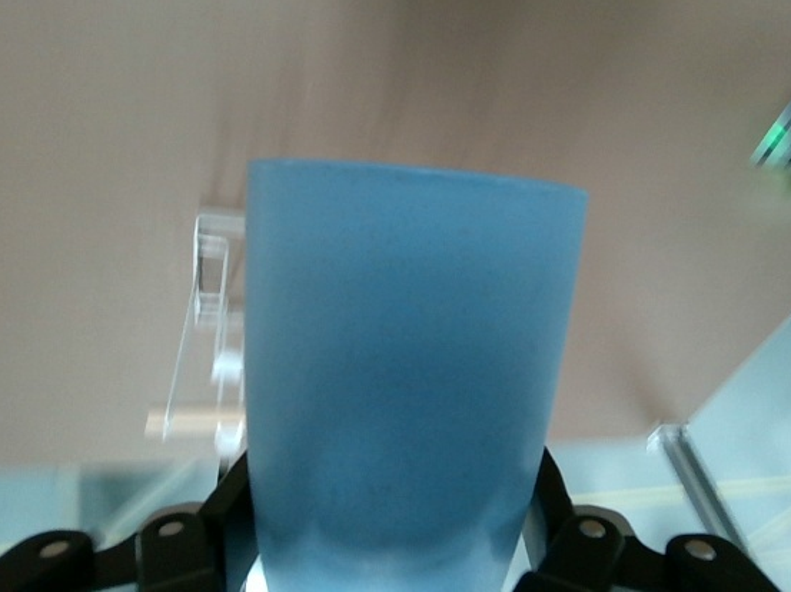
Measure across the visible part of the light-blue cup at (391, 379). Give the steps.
Physical size ≈ 6.3 cm
Edges: (246, 374), (556, 385)
Apparent size = √((556 - 246)² + (385 - 374)²) = 310 px
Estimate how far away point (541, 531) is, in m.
0.121
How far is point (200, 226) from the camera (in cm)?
50.5
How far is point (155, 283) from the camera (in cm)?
54.1
